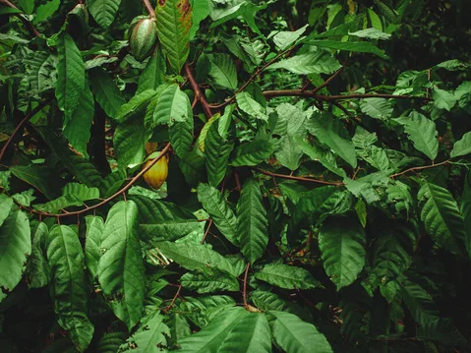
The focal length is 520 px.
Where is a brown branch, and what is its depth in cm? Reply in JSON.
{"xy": [334, 97], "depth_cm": 147.5}
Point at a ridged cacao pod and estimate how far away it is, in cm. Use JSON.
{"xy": [143, 38], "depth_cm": 136.1}
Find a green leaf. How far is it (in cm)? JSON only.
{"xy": [123, 264], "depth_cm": 113.3}
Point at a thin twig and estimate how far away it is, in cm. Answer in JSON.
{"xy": [8, 145], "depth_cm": 133.9}
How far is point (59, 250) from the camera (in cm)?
117.1
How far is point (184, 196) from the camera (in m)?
1.446
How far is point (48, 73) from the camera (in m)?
1.346
